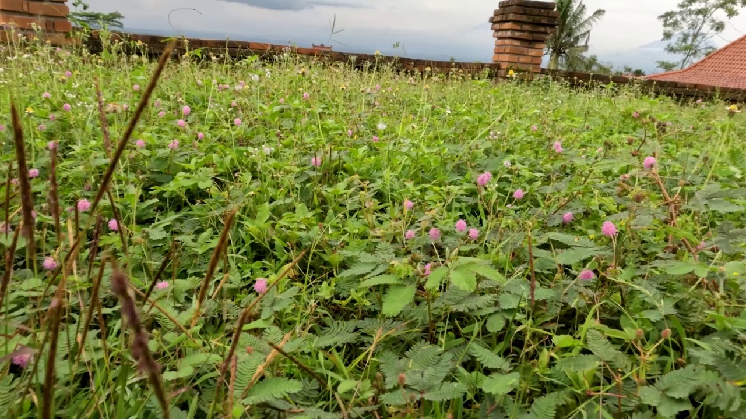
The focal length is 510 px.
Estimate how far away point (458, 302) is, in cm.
49.0
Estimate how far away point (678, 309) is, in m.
0.491
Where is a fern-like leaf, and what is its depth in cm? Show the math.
Location: (272, 390)
Edges: (243, 400), (302, 383)
Span in pixels = sqrt((302 - 243)^2 + (400 - 383)^2) = 61 px
True span: about 5.0 cm
Depth = focal length * true span / span in pixels = 510 * 5.0 / 61 = 41.8 cm
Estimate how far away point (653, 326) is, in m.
0.475
